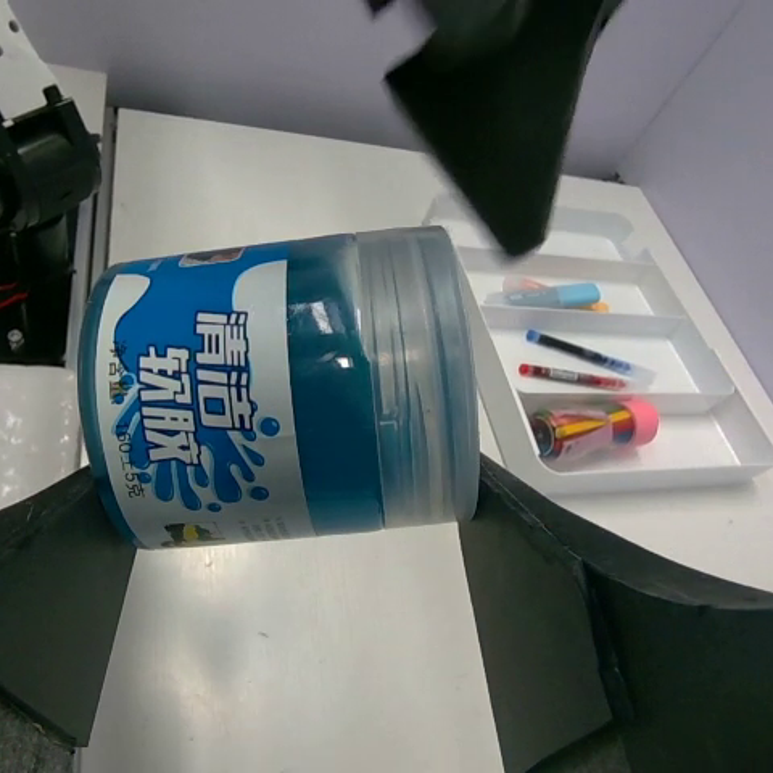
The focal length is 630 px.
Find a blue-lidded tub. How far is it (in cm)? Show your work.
Position in the image: (279, 390)
Opposite edges: (81, 409), (472, 371)
Apparent size = √((472 - 81)² + (409 - 371)²) = 393 px
Actual size ≈ 6.9 cm
Distance = focal length × actual size / apparent size = 630 × 6.9 / 393 = 11.1 cm
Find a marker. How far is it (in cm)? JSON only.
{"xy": [554, 374], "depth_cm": 60.7}
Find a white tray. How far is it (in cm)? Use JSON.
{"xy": [712, 442], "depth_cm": 61.9}
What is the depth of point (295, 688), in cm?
39.5
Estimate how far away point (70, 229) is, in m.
0.544
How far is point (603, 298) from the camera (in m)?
0.708
